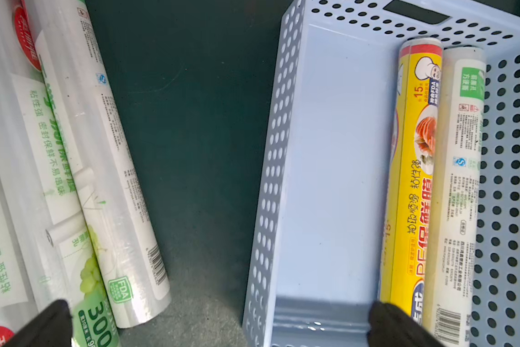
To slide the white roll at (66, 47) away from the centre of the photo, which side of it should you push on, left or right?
right
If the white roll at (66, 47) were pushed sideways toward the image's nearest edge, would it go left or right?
left
